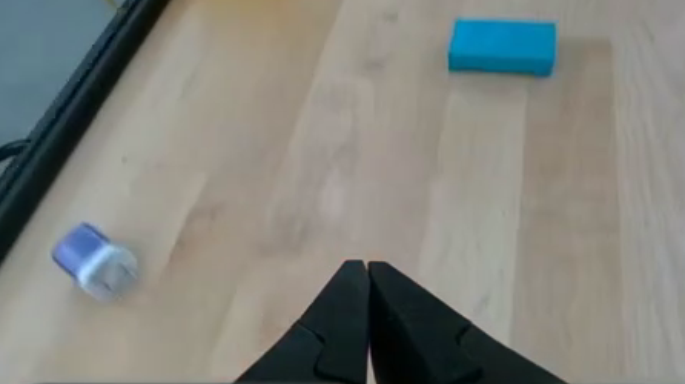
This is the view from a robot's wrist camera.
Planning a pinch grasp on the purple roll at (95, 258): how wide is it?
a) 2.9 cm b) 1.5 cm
a) 2.9 cm
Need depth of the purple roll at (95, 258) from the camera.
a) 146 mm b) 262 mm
b) 262 mm
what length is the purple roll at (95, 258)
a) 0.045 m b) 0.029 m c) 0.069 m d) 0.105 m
a) 0.045 m
